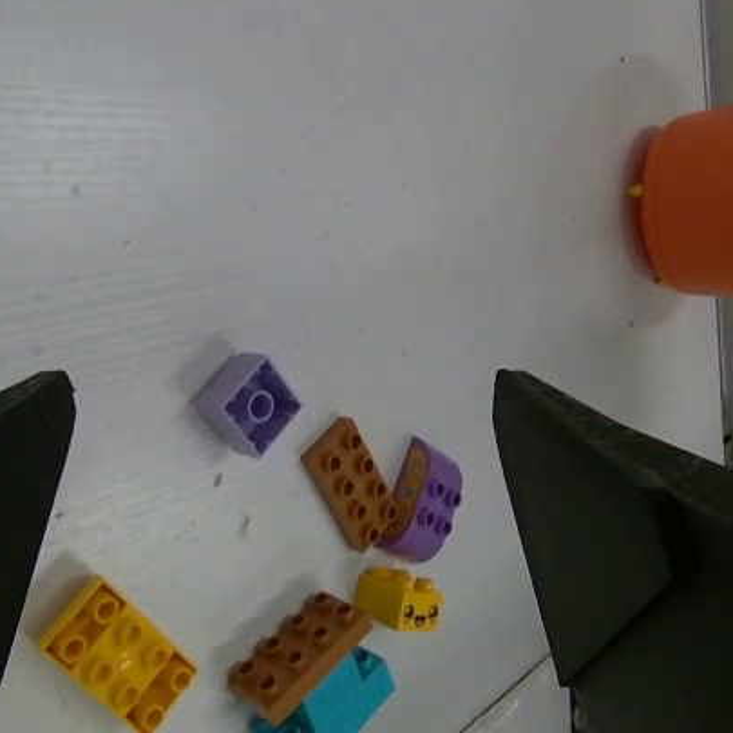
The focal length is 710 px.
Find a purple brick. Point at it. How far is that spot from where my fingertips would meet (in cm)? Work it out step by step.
Where the fingertips would meet: at (277, 386), depth ≈ 14.9 cm
Purple brick: at (247, 402), depth ≈ 29.3 cm
Forward = object depth - fingertip depth = 29.3 - 14.9 = 14.4 cm
Right of the fingertips ≈ -1.8 cm
Down from the fingertips ≈ 2.3 cm
Straight-line distance = √(forward² + right² + down²) = √(14.4² + (-1.8)² + 2.3²) = 14.7 cm
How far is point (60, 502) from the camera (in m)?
0.265
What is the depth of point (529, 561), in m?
0.129
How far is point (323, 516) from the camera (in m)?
0.350
